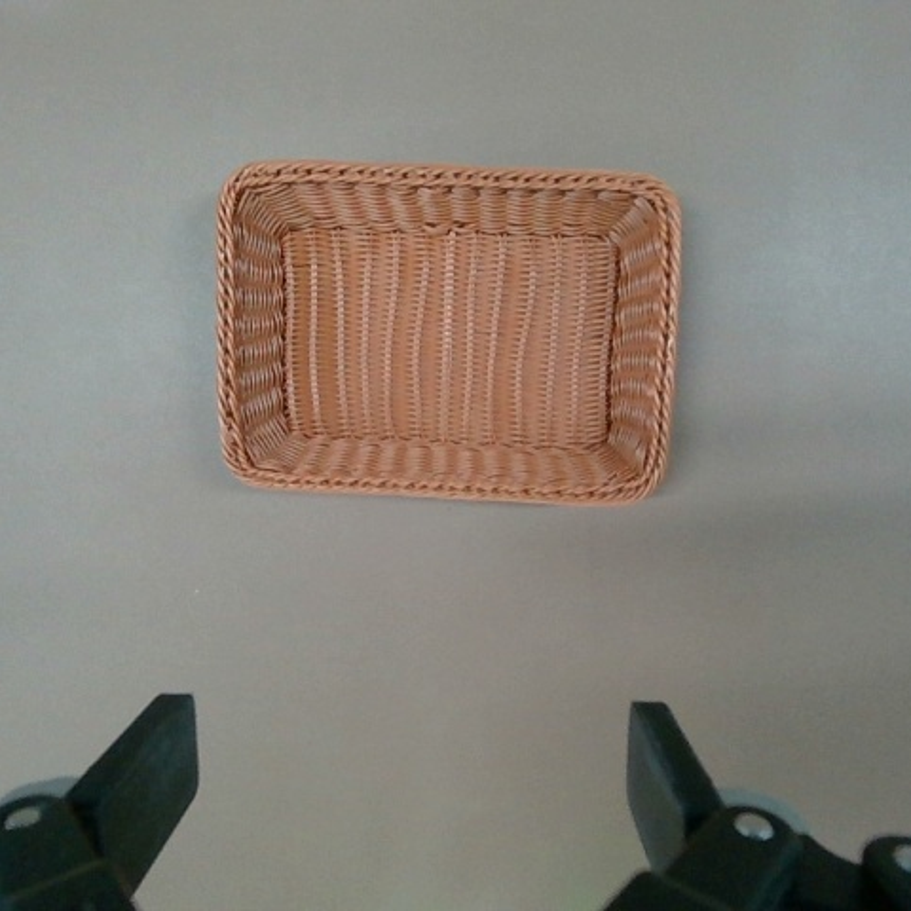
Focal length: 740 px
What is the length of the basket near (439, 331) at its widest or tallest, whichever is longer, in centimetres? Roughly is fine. 34 centimetres
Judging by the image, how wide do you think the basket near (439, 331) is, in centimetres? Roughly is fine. 24 centimetres
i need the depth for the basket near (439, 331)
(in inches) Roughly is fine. 24 inches
